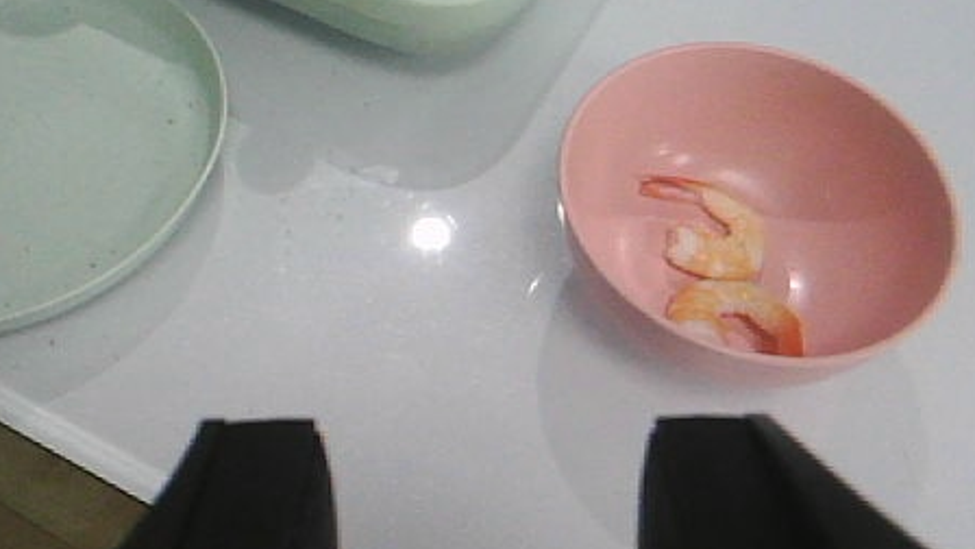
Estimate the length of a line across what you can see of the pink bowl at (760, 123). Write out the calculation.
Real span ≈ 13.1 cm
Opposite edges: (621, 67), (894, 340)
Span in pixels = √((894 − 621)² + (340 − 67)²) = 386 px
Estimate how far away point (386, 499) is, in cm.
35.2
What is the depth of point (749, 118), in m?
0.410
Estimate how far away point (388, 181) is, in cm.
42.5
